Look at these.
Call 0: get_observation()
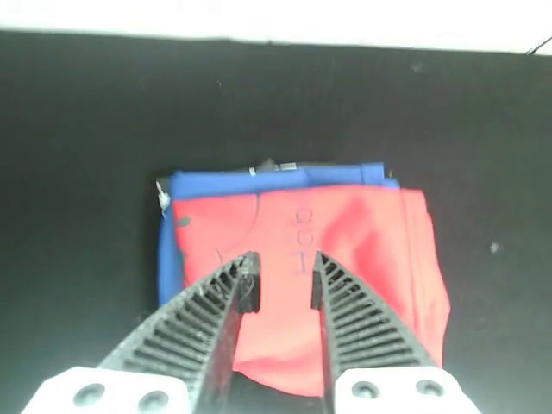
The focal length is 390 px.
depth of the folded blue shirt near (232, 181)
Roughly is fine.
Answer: 29 cm
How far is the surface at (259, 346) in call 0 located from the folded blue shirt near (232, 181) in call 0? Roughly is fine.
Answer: 12 cm
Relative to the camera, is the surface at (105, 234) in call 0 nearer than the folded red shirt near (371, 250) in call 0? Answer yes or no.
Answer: no
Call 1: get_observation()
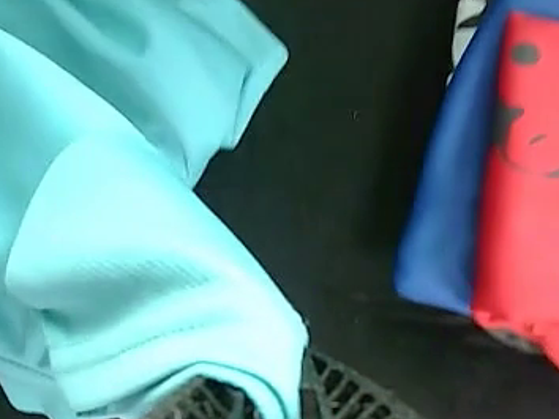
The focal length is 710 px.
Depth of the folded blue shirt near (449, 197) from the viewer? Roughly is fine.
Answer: 27 cm
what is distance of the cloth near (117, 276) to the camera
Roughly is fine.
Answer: 14 cm
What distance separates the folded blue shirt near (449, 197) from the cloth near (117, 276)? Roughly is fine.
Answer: 17 cm
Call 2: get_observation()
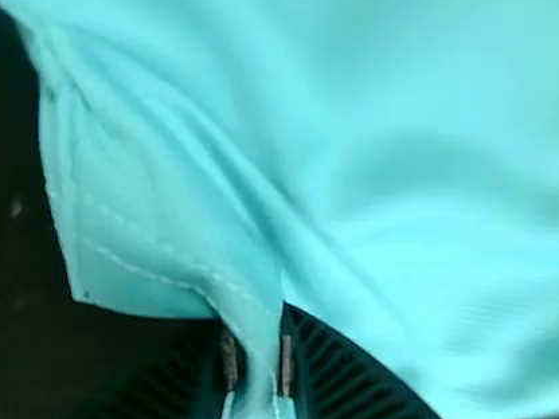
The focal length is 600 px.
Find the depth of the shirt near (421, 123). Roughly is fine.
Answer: 14 cm
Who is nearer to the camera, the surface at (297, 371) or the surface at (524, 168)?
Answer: the surface at (297, 371)
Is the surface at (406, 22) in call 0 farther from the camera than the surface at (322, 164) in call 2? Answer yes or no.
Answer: yes
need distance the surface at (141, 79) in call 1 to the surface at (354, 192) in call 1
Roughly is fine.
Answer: 10 cm
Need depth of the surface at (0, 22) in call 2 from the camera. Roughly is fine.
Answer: 14 cm
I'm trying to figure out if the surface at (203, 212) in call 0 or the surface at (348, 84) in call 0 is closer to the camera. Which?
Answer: the surface at (203, 212) in call 0
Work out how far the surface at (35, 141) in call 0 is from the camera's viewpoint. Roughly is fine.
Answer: 32 cm
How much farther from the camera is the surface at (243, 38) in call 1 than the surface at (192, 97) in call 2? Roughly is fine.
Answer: 16 cm
